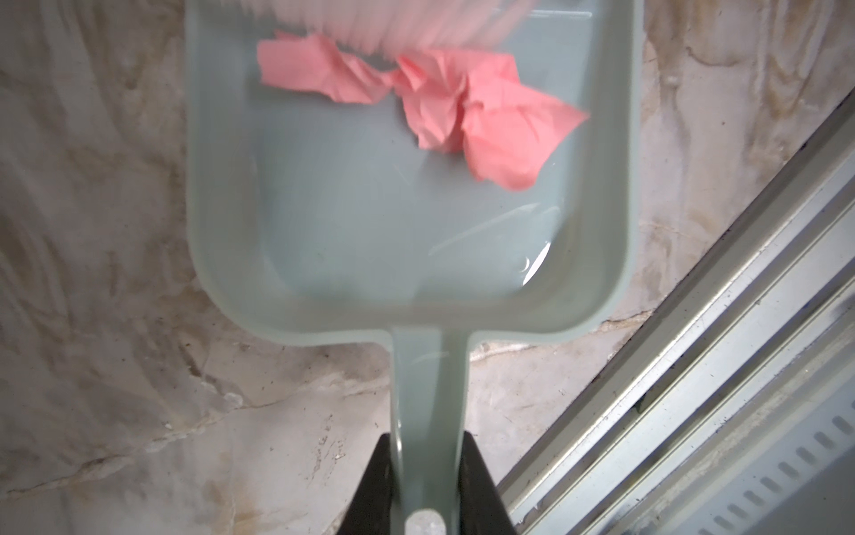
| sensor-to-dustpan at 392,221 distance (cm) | 10.3 |
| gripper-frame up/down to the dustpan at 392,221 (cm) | up 5.9 |
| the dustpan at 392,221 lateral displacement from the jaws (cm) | left 0.9 |
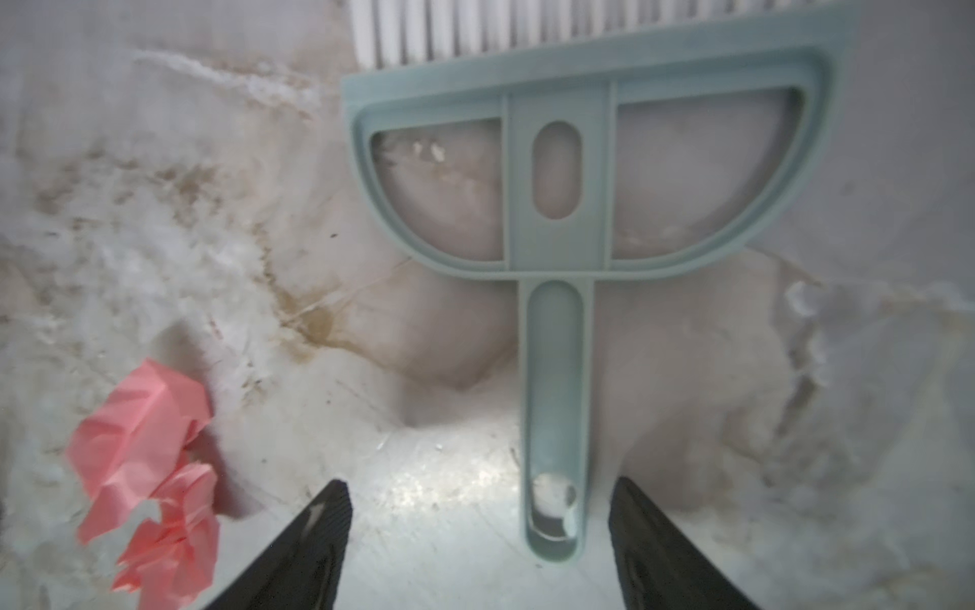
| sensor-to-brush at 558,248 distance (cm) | 8.9 |
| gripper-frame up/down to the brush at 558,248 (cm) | up 5.9 |
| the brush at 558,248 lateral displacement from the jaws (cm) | right 2.2 |
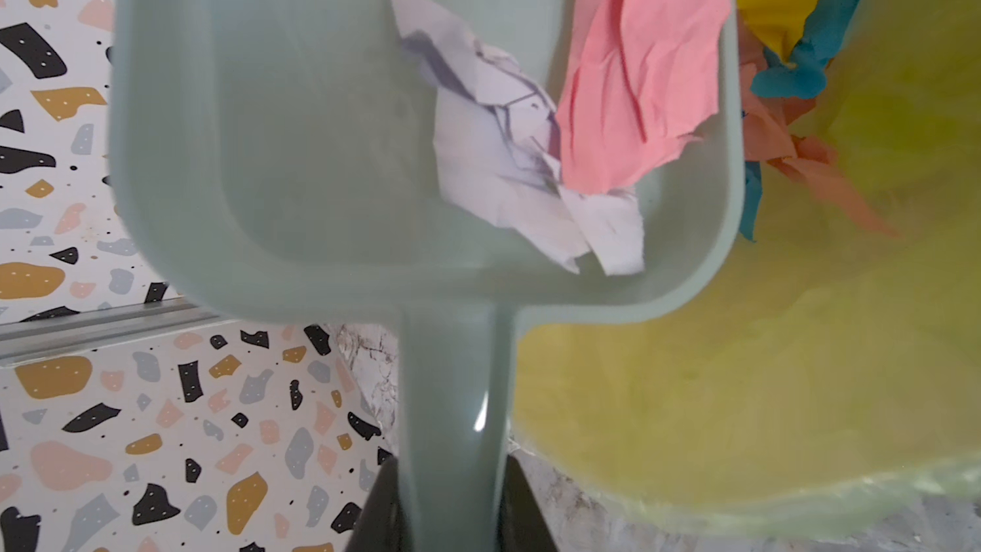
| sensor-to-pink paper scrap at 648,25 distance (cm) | 10.2 |
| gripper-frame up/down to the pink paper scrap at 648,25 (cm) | up 8.3 |
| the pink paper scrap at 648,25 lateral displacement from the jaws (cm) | right 4.8 |
